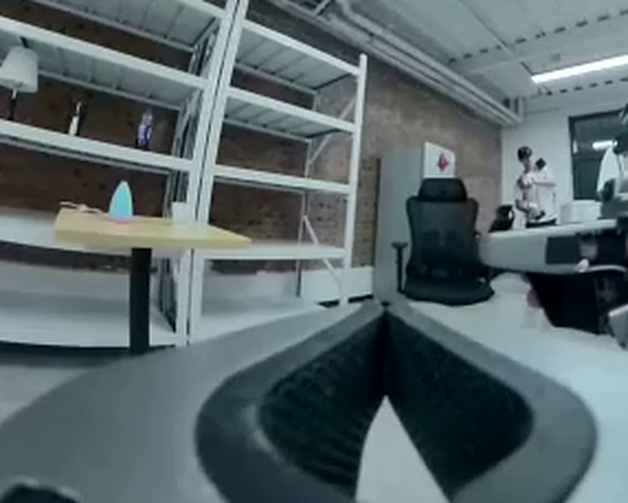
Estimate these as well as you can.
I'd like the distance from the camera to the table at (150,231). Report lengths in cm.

The depth is 106 centimeters.

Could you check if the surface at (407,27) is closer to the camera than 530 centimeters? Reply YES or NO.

YES

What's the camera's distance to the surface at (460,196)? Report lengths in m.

Close to 2.16 meters.

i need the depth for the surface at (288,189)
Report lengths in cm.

Approximately 265 centimeters.

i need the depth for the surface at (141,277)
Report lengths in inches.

Around 50 inches.

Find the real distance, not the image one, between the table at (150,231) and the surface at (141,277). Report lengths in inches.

I'd say 11 inches.

